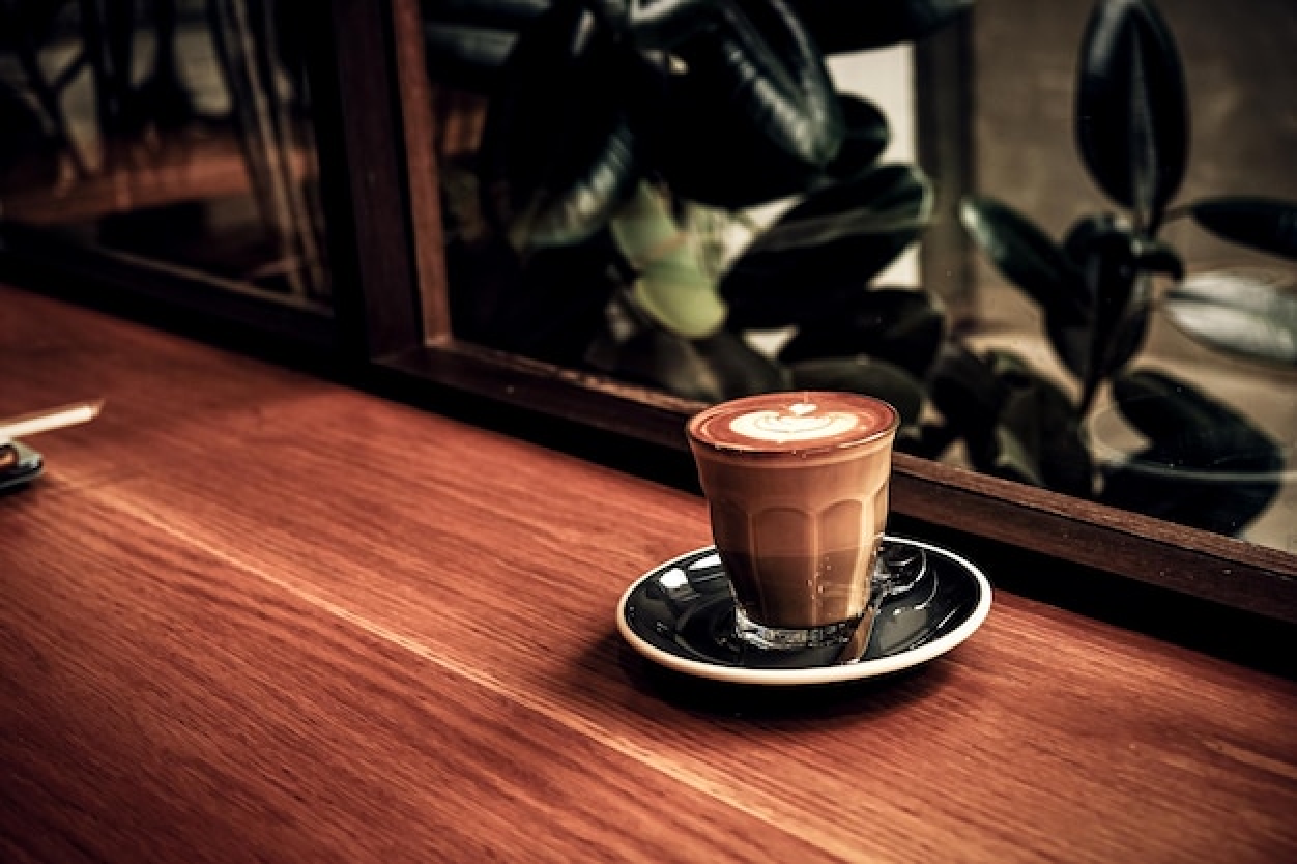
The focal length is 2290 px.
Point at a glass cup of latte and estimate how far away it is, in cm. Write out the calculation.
Pixel: (796, 508)
Opposite edges: (794, 392), (800, 647)
Size in pixels = √((800 - 794)² + (647 - 392)²) = 255 px
Physical size ≈ 9.6 cm
Distance from the camera = focal length · physical size / size in pixels = 2290 · 9.6 / 255 = 86.2 cm
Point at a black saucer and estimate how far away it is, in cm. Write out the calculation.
Pixel: (713, 649)
Opposite edges: (618, 628), (987, 612)
Size in pixels = √((987 - 618)² + (628 - 612)²) = 369 px
Physical size ≈ 14.4 cm
Distance from the camera = focal length · physical size / size in pixels = 2290 · 14.4 / 369 = 89.4 cm
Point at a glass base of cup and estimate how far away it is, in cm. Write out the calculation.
Pixel: (792, 635)
Opposite edges: (734, 632), (854, 635)
Size in pixels = √((854 - 734)² + (635 - 632)²) = 120 px
Physical size ≈ 4.6 cm
Distance from the camera = focal length · physical size / size in pixels = 2290 · 4.6 / 120 = 87.8 cm
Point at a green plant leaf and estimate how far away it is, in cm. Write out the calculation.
Pixel: (827, 247)
Opposite edges: (730, 311), (927, 181)
Size in pixels = √((927 - 730)² + (311 - 181)²) = 236 px
Physical size ≈ 16.5 cm
Distance from the camera = focal length · physical size / size in pixels = 2290 · 16.5 / 236 = 160.1 cm
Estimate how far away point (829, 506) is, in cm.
85.5
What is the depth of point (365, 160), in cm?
129.0
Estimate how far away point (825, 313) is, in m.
1.645
